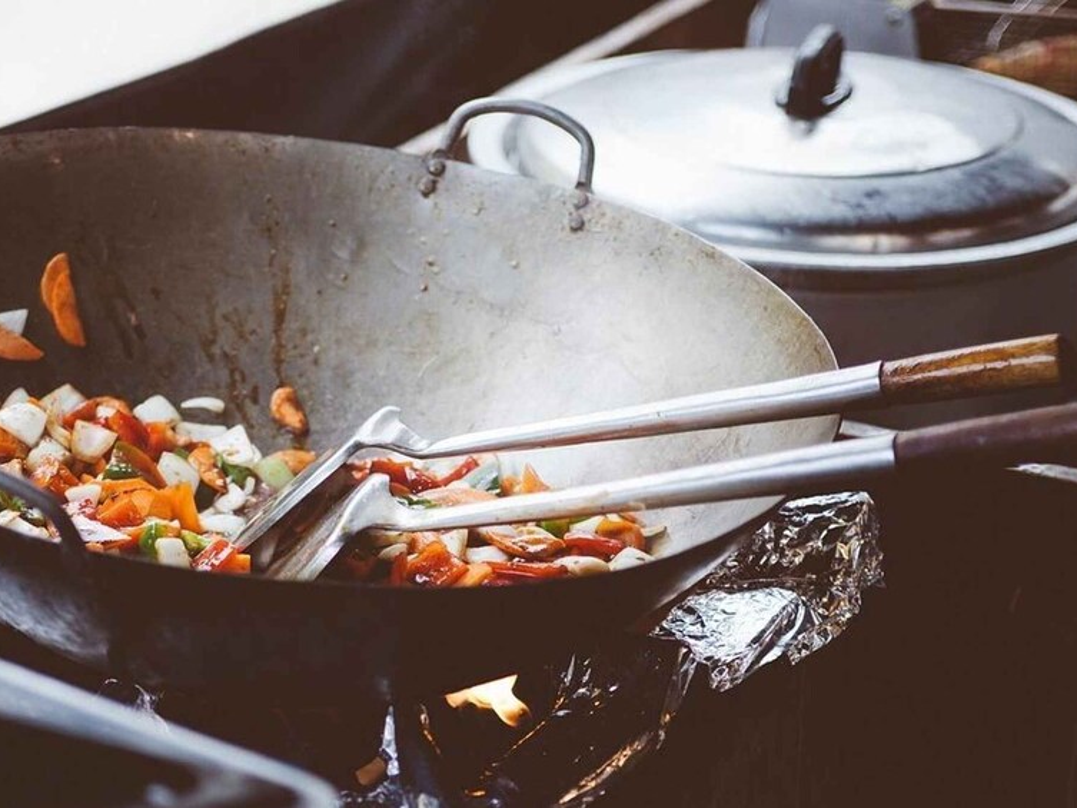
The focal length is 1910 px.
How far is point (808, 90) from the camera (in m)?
1.151
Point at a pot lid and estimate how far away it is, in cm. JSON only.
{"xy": [820, 150], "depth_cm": 113.9}
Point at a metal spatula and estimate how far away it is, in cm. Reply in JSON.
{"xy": [725, 476], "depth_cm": 74.9}
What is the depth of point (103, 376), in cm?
105.0
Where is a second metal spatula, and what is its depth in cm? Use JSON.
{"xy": [682, 416], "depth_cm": 82.0}
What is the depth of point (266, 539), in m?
0.909
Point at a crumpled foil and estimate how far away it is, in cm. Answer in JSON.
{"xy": [783, 587], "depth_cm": 96.1}
